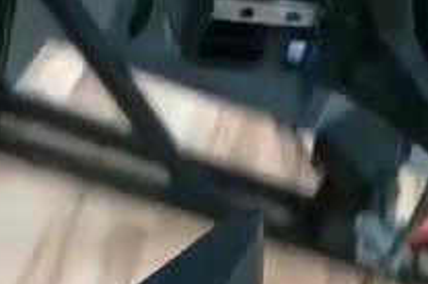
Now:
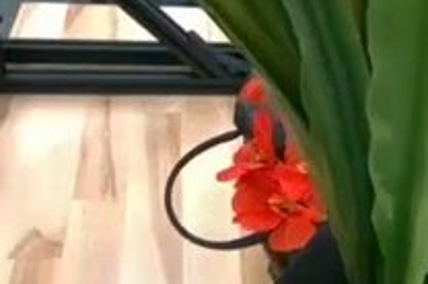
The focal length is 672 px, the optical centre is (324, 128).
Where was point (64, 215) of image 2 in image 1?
out of view
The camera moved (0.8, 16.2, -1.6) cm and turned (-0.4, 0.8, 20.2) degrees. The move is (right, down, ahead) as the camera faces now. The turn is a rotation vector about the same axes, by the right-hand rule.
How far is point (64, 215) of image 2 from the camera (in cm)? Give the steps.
Same point in image 1: out of view, so can't triangulate
Depth by eye ≈ 54.0 cm
